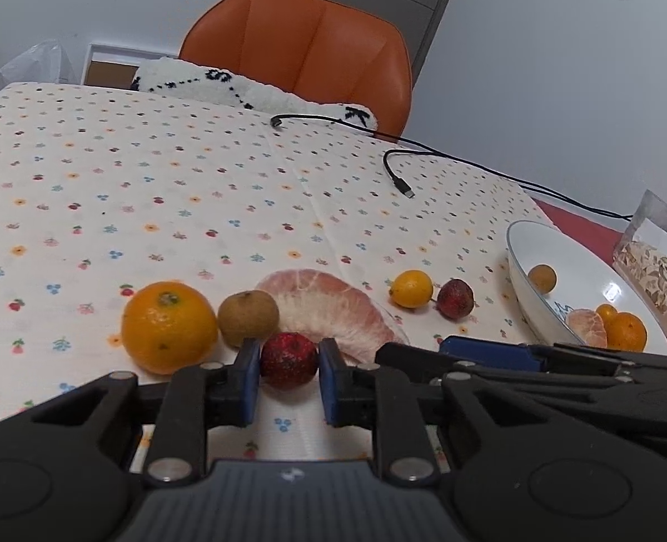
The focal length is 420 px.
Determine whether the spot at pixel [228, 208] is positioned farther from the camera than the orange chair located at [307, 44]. No.
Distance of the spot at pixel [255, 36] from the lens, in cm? 75.3 centimeters.
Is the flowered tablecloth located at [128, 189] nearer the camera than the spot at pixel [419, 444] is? No.
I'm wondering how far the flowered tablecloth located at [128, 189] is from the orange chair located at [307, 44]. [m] 0.695 meters.
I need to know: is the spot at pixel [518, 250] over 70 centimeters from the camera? No.
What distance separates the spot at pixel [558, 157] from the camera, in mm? 1046 millimeters.
